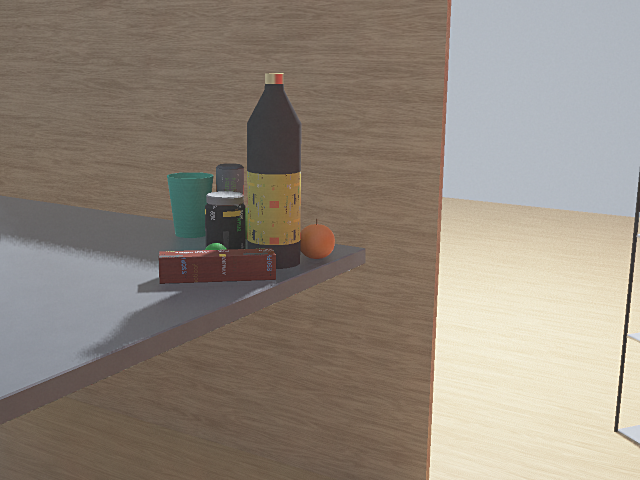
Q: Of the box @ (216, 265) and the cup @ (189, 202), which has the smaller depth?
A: The box
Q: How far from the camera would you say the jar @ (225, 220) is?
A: 4.6 ft
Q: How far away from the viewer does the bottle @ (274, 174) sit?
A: 4.4 ft
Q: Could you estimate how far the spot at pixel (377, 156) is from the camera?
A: 6.0 ft
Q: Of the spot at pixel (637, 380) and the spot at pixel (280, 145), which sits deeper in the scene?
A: The spot at pixel (637, 380)
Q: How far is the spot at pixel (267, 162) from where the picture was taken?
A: 4.3 ft
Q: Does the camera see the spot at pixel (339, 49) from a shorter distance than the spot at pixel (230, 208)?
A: No
